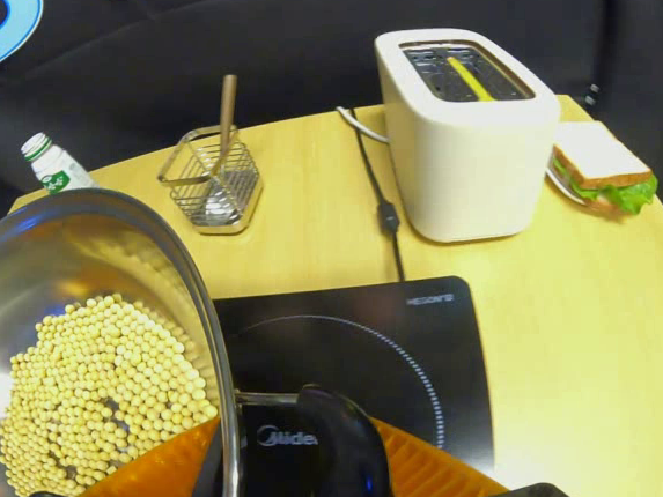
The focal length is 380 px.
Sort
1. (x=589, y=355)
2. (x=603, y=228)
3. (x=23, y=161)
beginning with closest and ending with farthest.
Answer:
(x=589, y=355) < (x=603, y=228) < (x=23, y=161)

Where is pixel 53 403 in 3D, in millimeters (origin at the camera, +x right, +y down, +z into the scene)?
(-170, 111, 163)

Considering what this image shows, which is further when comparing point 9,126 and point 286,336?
point 9,126

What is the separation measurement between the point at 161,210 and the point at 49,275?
1.022 feet

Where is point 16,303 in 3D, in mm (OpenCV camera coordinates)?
(-213, 41, 183)

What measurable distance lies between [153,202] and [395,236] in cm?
35.4

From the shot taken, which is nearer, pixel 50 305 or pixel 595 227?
pixel 50 305

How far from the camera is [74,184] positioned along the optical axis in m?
0.386

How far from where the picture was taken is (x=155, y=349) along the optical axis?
6.99 inches

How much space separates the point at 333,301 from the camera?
0.275 m

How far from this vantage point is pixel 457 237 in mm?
338

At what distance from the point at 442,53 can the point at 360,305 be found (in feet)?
0.968

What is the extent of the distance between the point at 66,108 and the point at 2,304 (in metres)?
0.593

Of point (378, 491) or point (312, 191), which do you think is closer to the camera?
point (378, 491)

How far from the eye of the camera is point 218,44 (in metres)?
0.524

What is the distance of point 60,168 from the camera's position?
364 millimetres

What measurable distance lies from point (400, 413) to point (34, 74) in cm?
82.0

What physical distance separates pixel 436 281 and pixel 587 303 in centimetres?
16.0

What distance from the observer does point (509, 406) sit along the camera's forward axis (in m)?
0.243

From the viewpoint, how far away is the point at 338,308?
271 millimetres

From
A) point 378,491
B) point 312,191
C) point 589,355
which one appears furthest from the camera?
point 312,191

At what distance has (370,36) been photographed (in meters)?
0.545

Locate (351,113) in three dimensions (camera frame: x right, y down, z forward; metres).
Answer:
(0.035, -0.237, 0.544)
